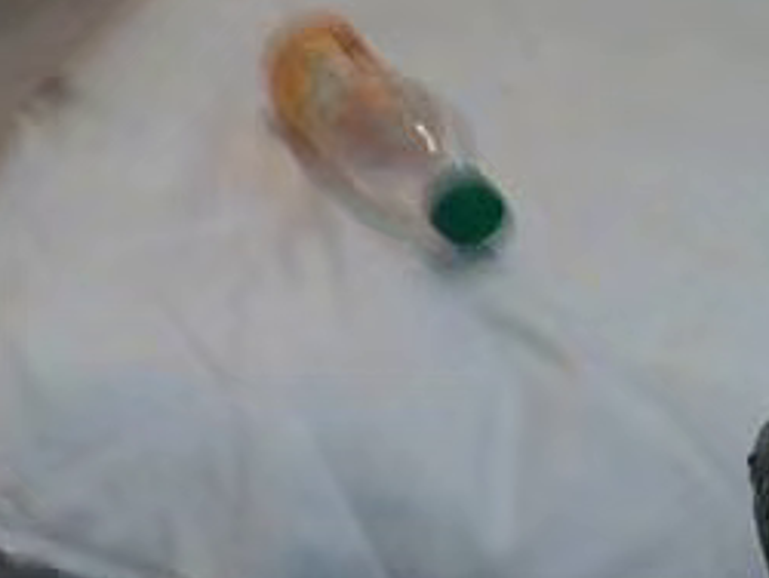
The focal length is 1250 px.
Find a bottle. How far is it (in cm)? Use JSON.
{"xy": [373, 136], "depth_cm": 56.7}
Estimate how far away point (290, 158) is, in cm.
62.0
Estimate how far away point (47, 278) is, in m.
0.535
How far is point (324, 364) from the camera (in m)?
0.490
